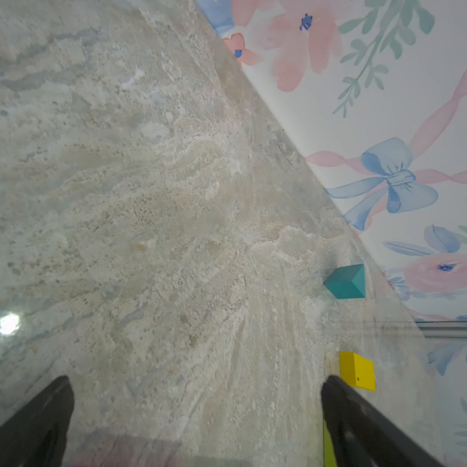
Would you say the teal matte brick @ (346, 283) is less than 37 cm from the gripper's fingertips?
yes

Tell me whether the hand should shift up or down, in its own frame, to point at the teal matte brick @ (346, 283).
down

